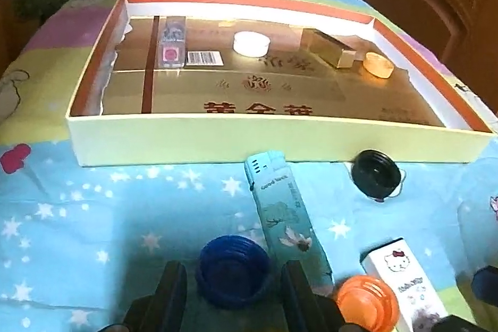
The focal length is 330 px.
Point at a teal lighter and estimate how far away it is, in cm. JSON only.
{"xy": [285, 219], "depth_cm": 14.9}
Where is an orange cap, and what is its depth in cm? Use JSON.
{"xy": [368, 304], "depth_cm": 12.7}
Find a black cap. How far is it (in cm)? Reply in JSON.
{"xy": [374, 173], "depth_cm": 17.6}
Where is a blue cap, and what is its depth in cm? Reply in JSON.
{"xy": [231, 272], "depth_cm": 13.4}
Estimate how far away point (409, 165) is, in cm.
20.3
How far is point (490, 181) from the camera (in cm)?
21.1
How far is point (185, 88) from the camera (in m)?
0.214
